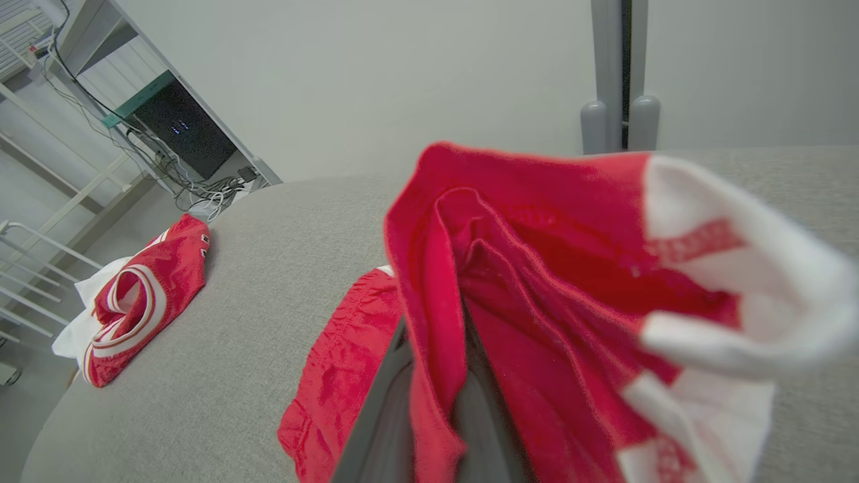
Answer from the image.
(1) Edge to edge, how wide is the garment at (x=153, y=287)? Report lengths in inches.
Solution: About 3 in across.
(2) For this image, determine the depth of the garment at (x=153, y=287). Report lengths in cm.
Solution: That's 34 cm.
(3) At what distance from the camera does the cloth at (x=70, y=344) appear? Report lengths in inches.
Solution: That's 14 in.
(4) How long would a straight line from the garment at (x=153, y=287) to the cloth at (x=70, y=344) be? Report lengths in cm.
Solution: It comes to 15 cm.
